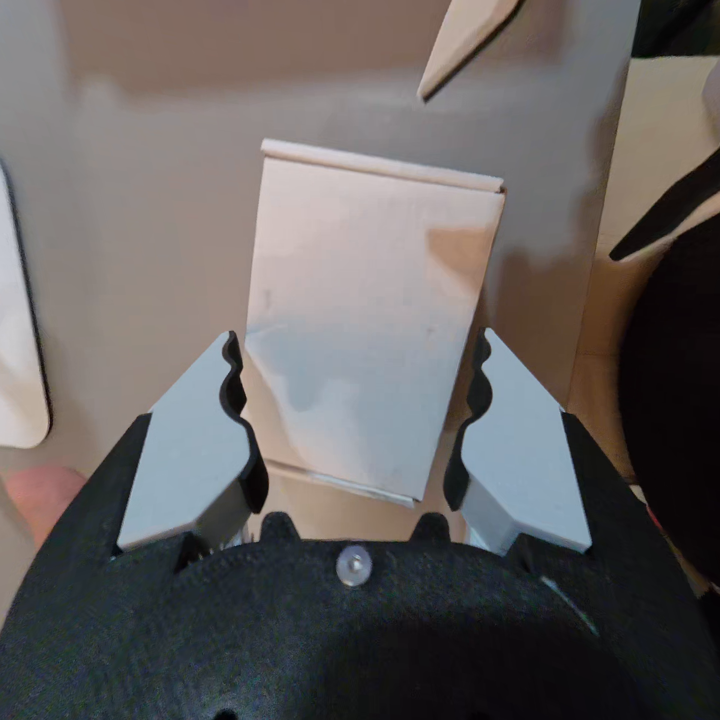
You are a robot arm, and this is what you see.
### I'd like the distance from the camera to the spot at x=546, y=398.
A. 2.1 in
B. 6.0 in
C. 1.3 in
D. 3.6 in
D

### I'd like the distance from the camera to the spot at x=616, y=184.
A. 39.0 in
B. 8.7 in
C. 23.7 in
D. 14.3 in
B

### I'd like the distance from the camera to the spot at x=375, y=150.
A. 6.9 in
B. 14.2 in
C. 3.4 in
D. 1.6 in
A

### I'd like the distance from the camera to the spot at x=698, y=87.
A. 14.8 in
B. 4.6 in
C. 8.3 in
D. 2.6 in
C

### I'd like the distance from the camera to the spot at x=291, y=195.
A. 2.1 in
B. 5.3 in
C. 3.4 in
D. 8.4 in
B

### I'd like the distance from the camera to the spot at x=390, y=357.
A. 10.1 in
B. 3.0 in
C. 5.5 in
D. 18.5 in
C

